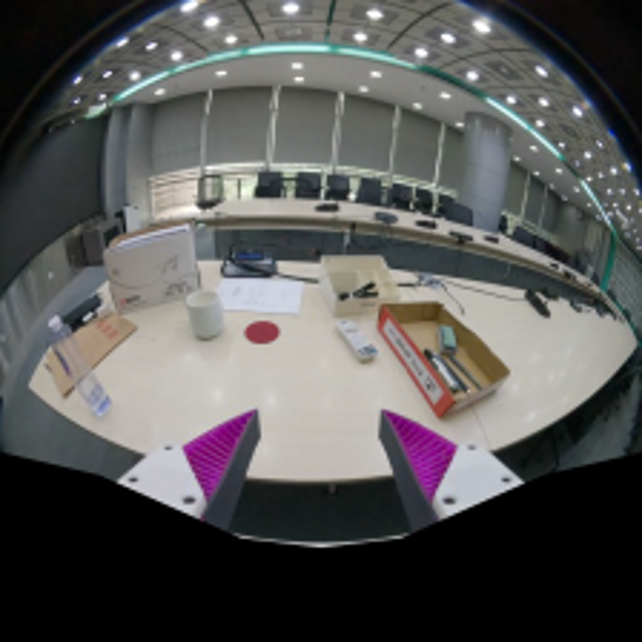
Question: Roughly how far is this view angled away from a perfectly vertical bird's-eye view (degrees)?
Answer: 55 deg

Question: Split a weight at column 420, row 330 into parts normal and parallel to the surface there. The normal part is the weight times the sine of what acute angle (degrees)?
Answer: 88 deg

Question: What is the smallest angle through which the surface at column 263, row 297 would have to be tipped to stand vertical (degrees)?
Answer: 89 deg

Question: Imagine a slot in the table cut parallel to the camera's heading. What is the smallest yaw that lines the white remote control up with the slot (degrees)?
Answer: 28 deg

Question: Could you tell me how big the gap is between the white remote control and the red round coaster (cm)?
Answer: 15 centimeters

